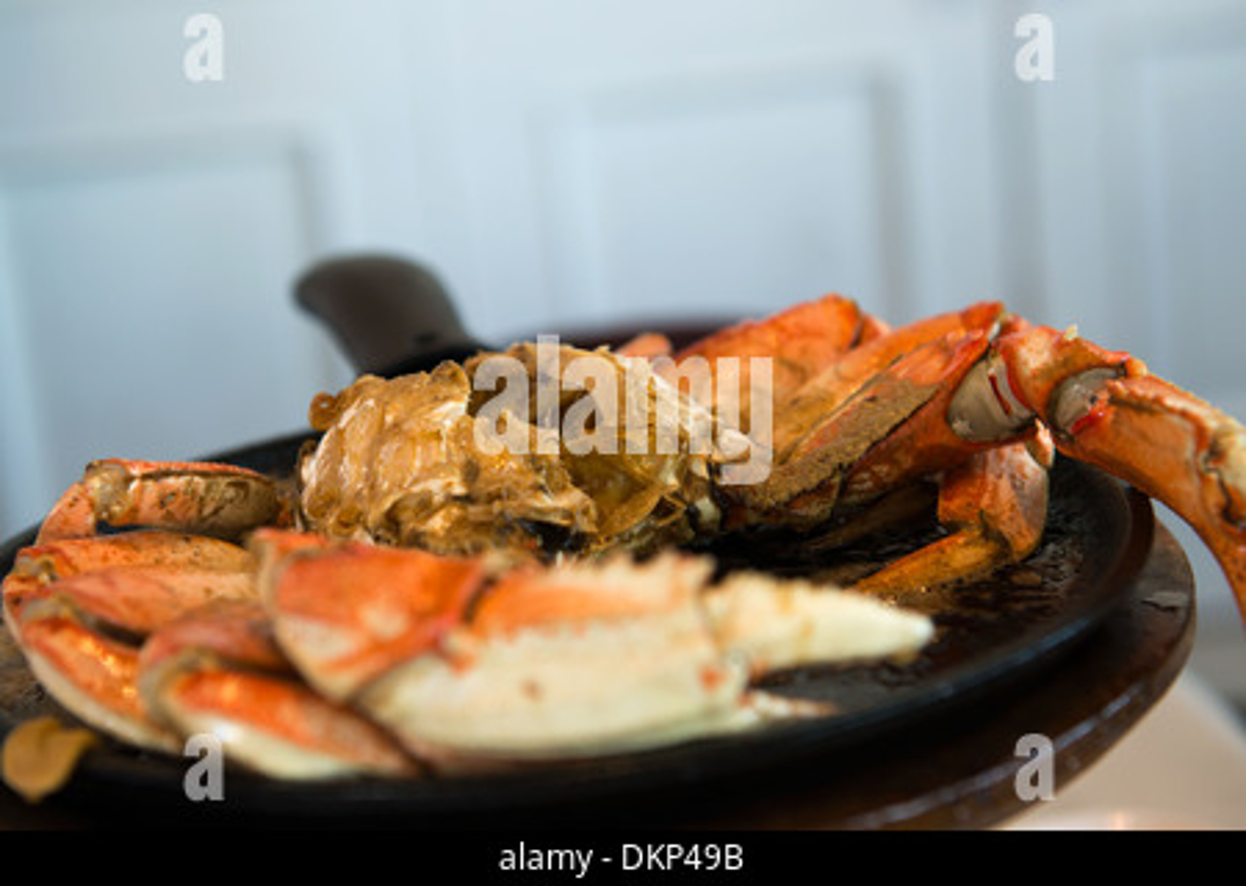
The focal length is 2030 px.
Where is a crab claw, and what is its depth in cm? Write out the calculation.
Location: (552, 649)
Edge pixels: (281, 638), (912, 649)
Size in the image = √((912 − 281)² + (649 − 638)²) = 631 px
Actual size ≈ 11.5 cm
Depth = focal length × actual size ÷ size in the image = 2030 × 11.5 ÷ 631 = 37.0 cm
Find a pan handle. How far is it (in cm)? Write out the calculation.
Location: (386, 314)
Edge pixels: (300, 278), (474, 353)
Size in the image = √((474 − 300)² + (353 − 278)²) = 189 px
Actual size ≈ 5.9 cm
Depth = focal length × actual size ÷ size in the image = 2030 × 5.9 ÷ 189 = 63.4 cm
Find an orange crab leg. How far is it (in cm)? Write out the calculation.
Location: (256, 699)
Edge pixels: (148, 640), (411, 773)
Size in the image = √((411 − 148)² + (773 − 640)²) = 295 px
Actual size ≈ 5.5 cm
Depth = focal length × actual size ÷ size in the image = 2030 × 5.5 ÷ 295 = 37.8 cm
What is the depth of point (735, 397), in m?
0.553
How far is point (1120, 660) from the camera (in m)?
0.418
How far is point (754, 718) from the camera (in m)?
0.381
